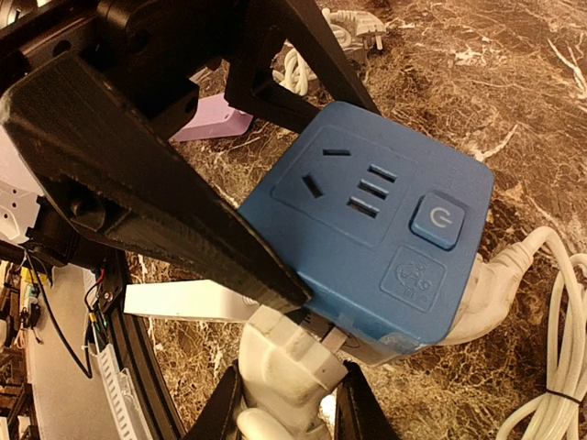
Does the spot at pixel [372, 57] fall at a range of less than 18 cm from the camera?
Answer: no
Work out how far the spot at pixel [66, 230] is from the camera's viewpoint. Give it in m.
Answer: Depth: 0.355 m.
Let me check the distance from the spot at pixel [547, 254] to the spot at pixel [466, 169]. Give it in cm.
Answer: Around 15.1 cm.
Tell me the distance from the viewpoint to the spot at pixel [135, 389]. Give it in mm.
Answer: 313 mm or so.
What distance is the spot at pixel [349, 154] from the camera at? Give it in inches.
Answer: That's 3.3 in.
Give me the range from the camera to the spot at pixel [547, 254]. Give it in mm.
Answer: That's 159 mm.
